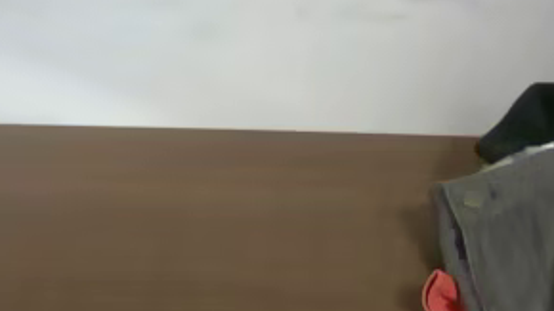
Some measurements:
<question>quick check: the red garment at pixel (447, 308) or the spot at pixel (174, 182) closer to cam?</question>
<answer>the red garment at pixel (447, 308)</answer>
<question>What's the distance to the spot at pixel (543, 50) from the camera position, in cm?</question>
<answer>59.9 cm</answer>
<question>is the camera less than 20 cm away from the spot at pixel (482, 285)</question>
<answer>nope</answer>
